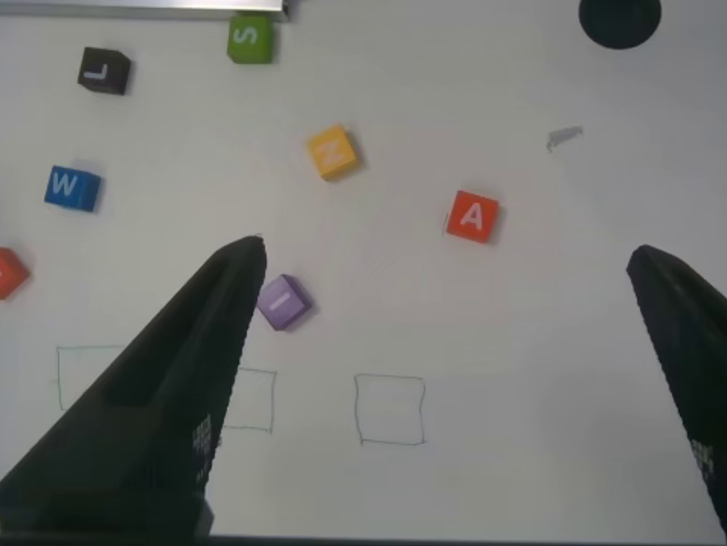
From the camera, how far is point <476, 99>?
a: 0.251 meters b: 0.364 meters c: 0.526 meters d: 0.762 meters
b
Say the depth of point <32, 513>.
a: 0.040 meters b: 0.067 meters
b
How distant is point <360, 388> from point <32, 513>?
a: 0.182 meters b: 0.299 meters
b
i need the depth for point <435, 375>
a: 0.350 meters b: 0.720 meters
a
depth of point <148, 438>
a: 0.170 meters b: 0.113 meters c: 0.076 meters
c
